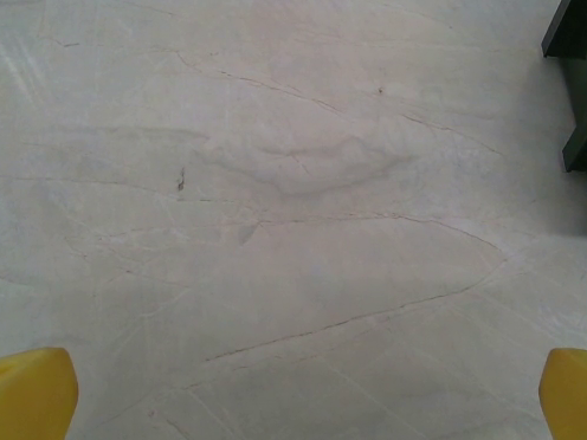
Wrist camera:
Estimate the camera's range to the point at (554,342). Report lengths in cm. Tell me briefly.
The point at (554,342) appears at a camera distance of 15.8 cm.

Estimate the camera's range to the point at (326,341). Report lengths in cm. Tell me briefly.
The point at (326,341) appears at a camera distance of 16.0 cm.

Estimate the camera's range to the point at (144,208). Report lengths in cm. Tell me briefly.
The point at (144,208) appears at a camera distance of 19.6 cm.

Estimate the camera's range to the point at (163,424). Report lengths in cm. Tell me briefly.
The point at (163,424) appears at a camera distance of 14.5 cm.

